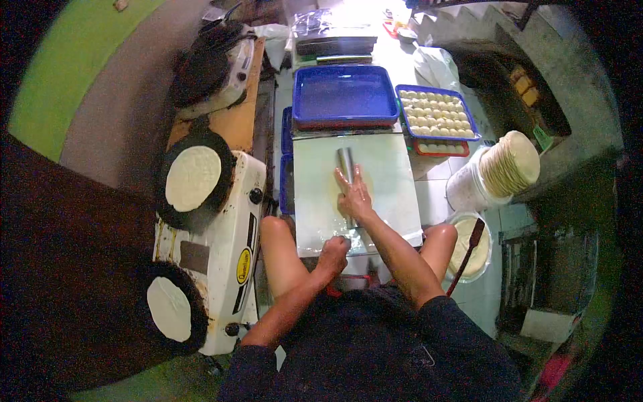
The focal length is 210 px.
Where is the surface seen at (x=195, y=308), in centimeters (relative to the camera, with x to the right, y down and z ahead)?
(-37.8, 33.8, 50.4)

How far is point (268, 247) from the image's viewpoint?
0.60m

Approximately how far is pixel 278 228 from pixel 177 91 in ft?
2.47

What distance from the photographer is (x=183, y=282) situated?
1.719 feet

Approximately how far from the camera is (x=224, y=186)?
1.927 feet

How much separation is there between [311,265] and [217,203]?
33.2 cm

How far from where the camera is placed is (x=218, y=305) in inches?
20.28

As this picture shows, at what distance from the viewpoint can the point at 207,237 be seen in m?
0.56

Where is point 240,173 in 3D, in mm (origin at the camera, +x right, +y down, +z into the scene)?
(-234, -86, 605)

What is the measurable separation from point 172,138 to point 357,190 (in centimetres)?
69.8

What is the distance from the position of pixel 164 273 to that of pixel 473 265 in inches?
45.28

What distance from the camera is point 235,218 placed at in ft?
1.89

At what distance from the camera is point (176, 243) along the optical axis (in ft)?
1.82

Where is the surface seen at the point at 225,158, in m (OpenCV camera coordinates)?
(-0.288, -0.137, 0.607)

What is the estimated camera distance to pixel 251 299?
602 mm

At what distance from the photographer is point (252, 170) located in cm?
62.9

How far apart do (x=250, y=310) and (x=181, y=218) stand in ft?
1.23
